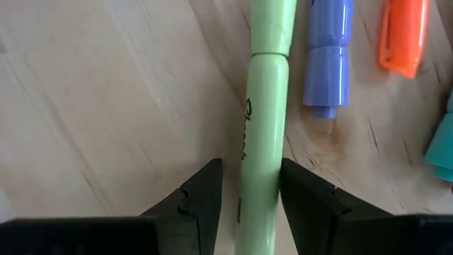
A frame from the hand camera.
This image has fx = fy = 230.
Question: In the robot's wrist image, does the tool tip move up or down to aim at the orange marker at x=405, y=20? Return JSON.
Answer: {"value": "up"}

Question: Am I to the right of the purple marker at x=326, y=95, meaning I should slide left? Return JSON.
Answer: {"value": false}

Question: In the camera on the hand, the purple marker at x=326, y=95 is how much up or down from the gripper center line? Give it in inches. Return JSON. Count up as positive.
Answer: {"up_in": 1.5}

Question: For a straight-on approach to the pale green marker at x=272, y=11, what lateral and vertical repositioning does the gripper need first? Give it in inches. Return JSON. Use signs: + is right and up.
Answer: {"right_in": 0.2, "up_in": 2.6}

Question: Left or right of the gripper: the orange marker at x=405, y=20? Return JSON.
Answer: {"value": "right"}

